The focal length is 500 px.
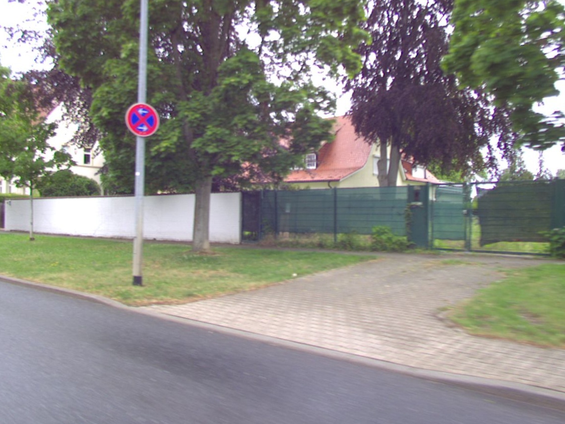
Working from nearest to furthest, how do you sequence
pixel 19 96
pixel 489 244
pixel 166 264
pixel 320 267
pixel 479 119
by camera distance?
pixel 320 267 < pixel 166 264 < pixel 489 244 < pixel 19 96 < pixel 479 119

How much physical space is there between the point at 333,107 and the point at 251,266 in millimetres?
4353

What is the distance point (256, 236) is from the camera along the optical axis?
18.8 metres

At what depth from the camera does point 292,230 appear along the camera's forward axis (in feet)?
55.5

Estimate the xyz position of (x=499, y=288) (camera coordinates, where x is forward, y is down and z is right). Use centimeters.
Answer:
(788, 116, 343)

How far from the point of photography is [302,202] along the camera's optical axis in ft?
54.5

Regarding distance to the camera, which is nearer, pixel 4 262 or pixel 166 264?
pixel 166 264

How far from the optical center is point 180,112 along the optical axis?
10.8m

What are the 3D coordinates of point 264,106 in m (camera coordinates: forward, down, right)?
(11.10, -2.31, -0.41)

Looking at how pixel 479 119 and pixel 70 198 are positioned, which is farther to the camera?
pixel 70 198

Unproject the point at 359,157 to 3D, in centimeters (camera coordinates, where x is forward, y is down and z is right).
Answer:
(3512, -374, 545)

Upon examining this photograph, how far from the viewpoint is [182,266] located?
12048 mm

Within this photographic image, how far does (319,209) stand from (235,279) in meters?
6.58

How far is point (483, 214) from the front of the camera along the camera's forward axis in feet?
42.4

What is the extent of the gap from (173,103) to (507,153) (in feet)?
76.7

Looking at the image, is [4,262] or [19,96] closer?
[4,262]

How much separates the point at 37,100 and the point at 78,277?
12.3m

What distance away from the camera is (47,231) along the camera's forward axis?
2887 cm

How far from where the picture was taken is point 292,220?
16945mm

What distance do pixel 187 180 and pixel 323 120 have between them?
11.0 ft

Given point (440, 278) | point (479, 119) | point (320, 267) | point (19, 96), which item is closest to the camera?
point (440, 278)

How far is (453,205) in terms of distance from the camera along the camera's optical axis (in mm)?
13421

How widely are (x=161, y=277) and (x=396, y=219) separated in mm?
7226
